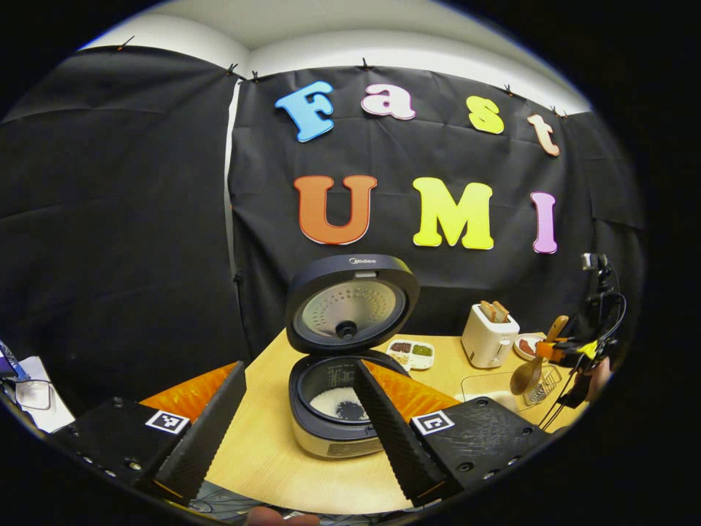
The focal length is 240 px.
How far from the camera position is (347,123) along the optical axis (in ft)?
2.664

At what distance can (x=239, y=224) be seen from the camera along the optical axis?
0.902 meters

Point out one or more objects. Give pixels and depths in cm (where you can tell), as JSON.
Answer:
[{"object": "rice cooker", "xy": [342, 406], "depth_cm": 38.4}, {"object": "holder", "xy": [546, 383]}]

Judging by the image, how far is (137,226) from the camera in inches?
18.98

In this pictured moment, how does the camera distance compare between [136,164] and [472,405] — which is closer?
[472,405]

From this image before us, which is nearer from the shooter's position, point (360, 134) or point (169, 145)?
point (169, 145)

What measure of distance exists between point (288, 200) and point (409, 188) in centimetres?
48.6

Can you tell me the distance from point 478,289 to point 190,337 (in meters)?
1.152

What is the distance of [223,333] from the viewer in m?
0.885

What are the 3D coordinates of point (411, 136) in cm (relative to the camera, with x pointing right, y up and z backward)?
(27.3, 57.5, -79.6)

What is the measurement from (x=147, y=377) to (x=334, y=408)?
0.694m

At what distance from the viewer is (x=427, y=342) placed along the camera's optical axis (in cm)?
75.8

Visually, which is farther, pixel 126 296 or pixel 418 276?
pixel 418 276

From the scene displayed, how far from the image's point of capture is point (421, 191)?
83.2cm

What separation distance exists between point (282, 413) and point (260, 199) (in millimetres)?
870

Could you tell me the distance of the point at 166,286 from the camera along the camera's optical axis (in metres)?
0.609

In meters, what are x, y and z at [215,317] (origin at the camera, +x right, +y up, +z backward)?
(-0.562, -0.266, -0.837)

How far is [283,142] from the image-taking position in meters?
0.849
